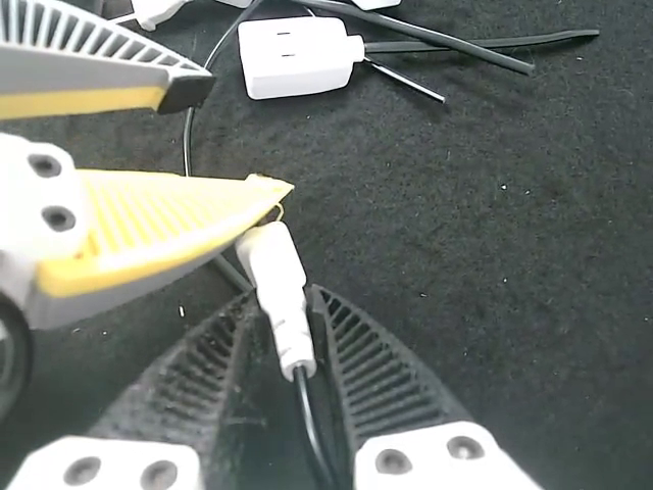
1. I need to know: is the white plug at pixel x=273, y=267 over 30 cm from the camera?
nope
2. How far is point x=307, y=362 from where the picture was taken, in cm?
10.2 cm
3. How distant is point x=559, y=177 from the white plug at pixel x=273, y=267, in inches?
6.4 in
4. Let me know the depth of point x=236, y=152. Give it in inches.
8.3 in
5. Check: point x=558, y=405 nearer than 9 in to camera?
yep
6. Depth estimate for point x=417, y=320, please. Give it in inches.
7.6 in
